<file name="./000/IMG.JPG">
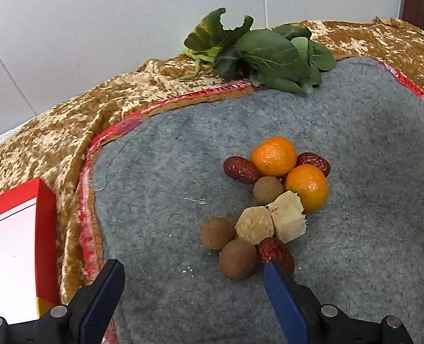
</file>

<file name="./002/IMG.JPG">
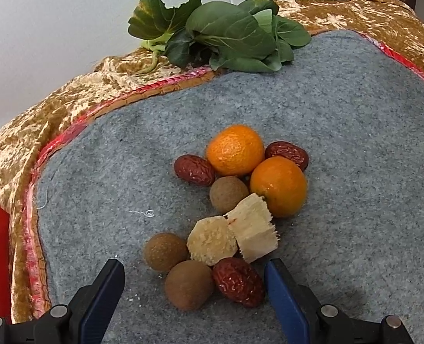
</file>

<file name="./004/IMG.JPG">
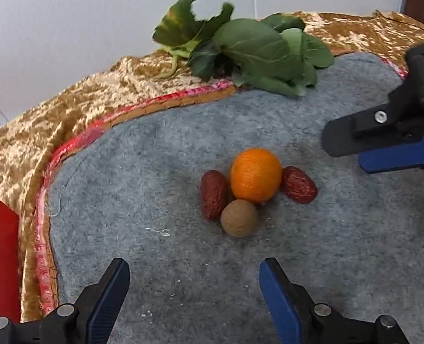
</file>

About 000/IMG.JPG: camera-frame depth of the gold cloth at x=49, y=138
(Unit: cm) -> 24.3
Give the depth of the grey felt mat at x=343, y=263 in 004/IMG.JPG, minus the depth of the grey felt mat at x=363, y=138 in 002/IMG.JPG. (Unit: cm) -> -3.6
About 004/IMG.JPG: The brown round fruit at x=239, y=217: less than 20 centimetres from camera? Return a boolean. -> True
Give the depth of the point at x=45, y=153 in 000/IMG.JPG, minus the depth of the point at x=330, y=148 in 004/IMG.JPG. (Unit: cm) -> 11.9
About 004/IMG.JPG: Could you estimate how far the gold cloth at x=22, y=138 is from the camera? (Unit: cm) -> 21.0
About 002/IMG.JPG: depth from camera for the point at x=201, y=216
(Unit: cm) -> 14.0
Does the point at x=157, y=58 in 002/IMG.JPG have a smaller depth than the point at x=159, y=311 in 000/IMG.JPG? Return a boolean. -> False
